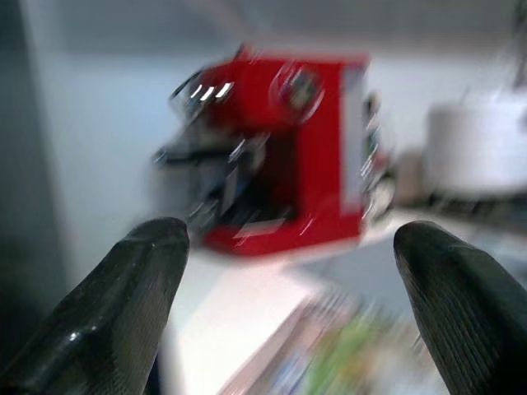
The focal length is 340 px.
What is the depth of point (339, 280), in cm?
37.2
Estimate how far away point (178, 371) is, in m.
0.236
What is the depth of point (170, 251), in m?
0.085
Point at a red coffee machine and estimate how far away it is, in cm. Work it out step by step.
Location: (281, 117)
Edge pixels: (258, 254), (263, 55)
Size in pixels = √((263 − 258)² + (254 − 55)²) = 199 px
Real size ≈ 26.6 cm
Depth = focal length × real size ÷ size in pixels = 340 × 26.6 ÷ 199 = 45.4 cm
